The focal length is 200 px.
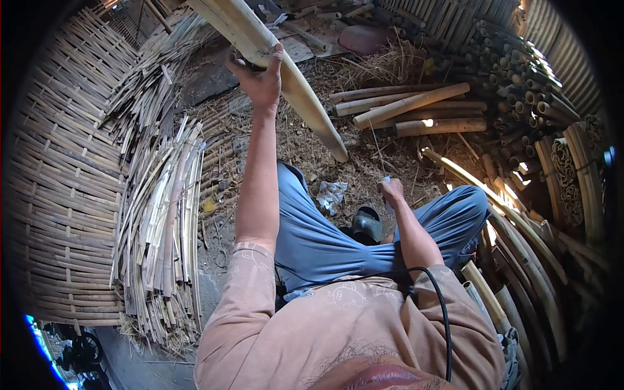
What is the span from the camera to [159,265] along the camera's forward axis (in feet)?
2.486

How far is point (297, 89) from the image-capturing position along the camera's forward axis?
414 mm

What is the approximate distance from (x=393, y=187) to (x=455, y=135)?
2.401 feet

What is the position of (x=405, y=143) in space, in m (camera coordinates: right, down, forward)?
(0.481, -0.288, 0.938)

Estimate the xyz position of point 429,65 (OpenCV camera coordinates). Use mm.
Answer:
(845, -963, 1023)

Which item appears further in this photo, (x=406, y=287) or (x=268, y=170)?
(x=406, y=287)

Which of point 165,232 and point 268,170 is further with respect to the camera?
point 165,232

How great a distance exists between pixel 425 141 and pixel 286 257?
915 millimetres

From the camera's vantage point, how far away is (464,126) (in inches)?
33.80

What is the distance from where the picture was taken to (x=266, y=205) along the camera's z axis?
0.377 meters

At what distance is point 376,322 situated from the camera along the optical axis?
0.849 feet

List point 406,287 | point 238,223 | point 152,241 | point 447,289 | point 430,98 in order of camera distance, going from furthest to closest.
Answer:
point 430,98
point 152,241
point 406,287
point 238,223
point 447,289

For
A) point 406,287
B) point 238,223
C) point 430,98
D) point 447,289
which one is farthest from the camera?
point 430,98

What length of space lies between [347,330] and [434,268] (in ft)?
0.770

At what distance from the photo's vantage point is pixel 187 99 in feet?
4.887

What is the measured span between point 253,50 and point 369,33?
5.056 ft

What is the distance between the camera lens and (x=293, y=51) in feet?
4.741

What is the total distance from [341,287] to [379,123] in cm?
78.8

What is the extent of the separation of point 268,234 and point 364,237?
460 millimetres

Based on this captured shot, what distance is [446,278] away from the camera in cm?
30.8

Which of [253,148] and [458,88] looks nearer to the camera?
[253,148]

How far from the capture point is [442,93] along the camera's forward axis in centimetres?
90.4

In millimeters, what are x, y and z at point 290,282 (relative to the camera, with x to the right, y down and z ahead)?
(-64, 235, 528)
